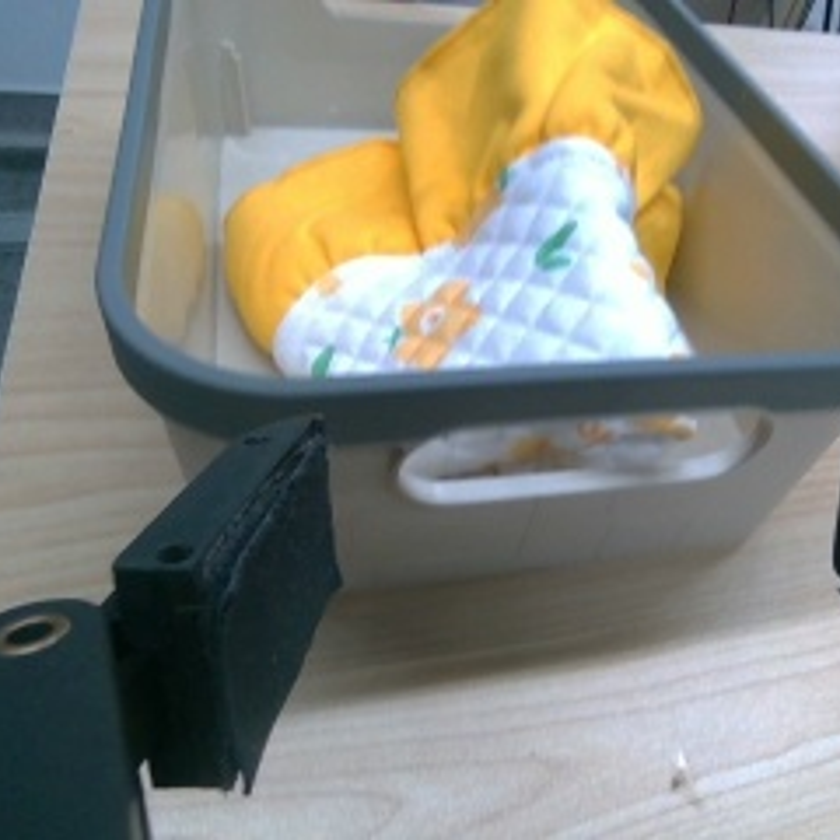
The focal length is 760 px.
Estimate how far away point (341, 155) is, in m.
0.277
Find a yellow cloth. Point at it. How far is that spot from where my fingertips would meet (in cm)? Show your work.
Where the fingertips would meet: pixel (572, 470), depth: about 11.4 cm
Yellow cloth: pixel (551, 68), depth: about 22.0 cm
Ahead = object depth - fingertip depth = 22.0 - 11.4 = 10.6 cm
Right of the fingertips: about 0.3 cm
Down from the fingertips: about -11.0 cm
Total distance = sqrt(ahead^2 + right^2 + down^2) = sqrt(10.6^2 + 0.3^2 + (-11.0)^2) = 15.3 cm
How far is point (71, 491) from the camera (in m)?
0.217
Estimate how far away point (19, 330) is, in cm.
25.3
